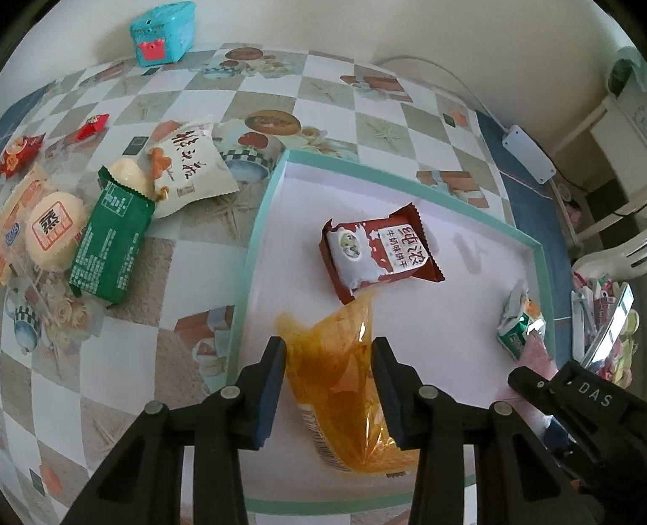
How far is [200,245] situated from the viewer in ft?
0.542

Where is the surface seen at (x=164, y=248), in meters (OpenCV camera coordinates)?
(-0.112, -0.011, 0.157)

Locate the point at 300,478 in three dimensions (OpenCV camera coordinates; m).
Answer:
(-0.015, 0.138, 0.123)

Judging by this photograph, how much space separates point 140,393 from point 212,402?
0.345 ft

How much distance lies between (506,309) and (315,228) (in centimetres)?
19.6

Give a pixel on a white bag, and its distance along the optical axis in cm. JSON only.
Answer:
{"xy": [192, 165], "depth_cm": 16.6}

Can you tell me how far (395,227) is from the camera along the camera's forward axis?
174 millimetres

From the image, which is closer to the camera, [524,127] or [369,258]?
[369,258]

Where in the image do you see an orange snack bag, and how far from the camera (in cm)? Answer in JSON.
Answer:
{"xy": [348, 401], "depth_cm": 10.3}

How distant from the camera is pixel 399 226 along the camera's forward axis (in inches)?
6.90

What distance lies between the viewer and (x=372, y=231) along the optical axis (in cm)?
16.7

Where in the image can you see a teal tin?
(162, 28)

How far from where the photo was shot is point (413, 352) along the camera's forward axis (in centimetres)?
17.2

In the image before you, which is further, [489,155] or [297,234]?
[489,155]

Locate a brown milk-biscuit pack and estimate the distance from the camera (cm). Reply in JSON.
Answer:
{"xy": [379, 251], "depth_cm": 16.4}

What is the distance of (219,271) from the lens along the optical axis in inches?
6.39

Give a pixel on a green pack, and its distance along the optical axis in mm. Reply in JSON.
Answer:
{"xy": [112, 245], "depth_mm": 120}

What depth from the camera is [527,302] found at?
0.614 feet

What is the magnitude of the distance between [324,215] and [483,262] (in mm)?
163

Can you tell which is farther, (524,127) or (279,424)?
(524,127)

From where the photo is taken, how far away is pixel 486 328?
19.7 cm

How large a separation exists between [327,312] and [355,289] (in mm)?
26
